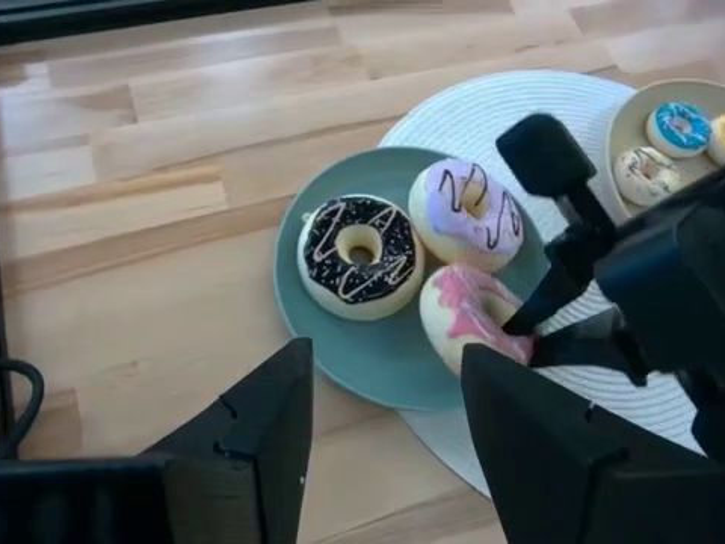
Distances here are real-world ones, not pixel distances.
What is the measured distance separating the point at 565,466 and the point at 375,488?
0.245 m

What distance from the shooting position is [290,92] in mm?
381

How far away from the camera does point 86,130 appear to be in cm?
34.4

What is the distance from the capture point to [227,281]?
12.63 inches

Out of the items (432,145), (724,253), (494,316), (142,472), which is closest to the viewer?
(142,472)

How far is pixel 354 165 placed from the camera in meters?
0.347

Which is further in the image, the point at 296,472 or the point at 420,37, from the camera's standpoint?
the point at 420,37

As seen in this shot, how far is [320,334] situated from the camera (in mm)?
308

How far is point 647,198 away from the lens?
1.218 feet

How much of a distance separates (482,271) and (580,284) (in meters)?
0.089

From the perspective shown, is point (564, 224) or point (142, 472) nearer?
point (142, 472)

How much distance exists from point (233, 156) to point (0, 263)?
0.166m

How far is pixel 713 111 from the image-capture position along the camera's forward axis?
1.370 ft

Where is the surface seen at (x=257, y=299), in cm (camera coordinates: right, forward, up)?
(-6.9, 31.9, -1.8)

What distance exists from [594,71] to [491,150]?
0.141 meters

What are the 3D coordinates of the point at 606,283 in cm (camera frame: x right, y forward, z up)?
(8.5, 17.1, -0.4)

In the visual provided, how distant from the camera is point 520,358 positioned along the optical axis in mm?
263

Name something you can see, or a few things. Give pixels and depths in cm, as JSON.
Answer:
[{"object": "blue-grey plate", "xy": [317, 324], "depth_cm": 31.0}, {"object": "pink-iced donut", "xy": [467, 312], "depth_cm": 26.0}]
